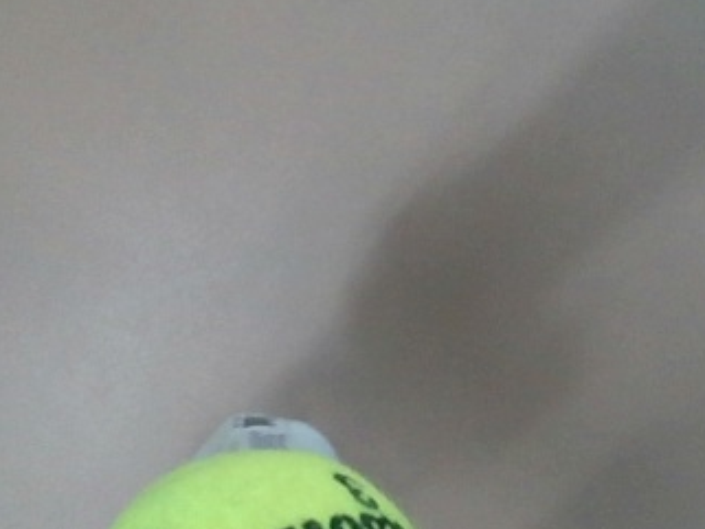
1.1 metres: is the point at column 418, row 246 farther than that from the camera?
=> nope
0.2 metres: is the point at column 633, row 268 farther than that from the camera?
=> yep
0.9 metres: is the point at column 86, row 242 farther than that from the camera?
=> nope
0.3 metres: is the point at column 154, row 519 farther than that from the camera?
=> nope
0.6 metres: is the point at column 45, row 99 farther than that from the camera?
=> nope
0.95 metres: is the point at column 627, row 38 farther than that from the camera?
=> nope
